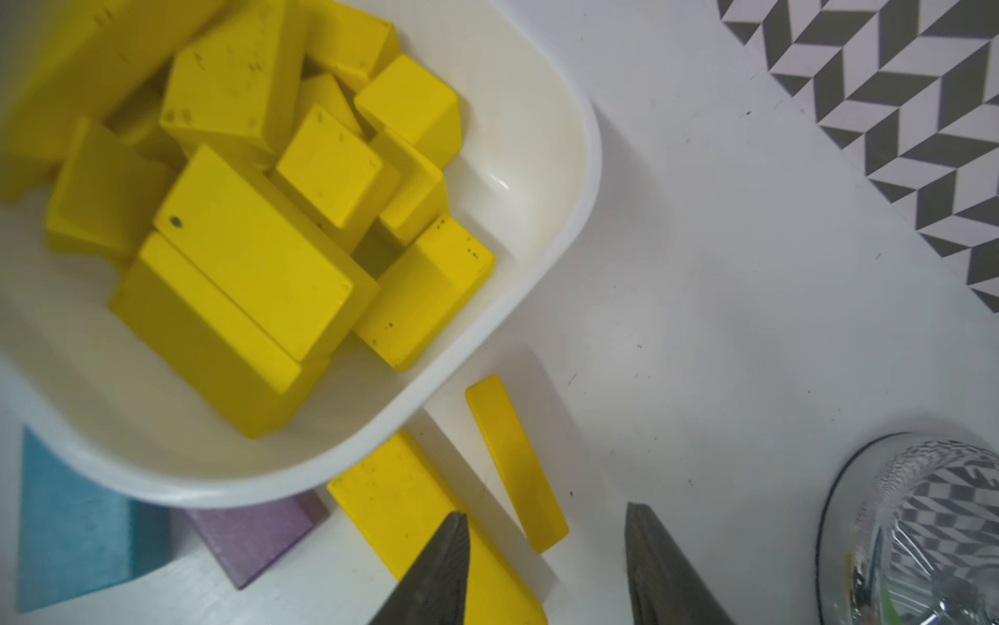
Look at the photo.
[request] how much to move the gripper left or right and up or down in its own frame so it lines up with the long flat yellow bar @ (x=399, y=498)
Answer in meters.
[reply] left by 0.052 meters, then down by 0.027 meters
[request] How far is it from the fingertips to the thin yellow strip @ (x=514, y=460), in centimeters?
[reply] 4.5 centimeters
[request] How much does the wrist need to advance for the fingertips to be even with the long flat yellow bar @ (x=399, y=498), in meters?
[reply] 0.029 meters
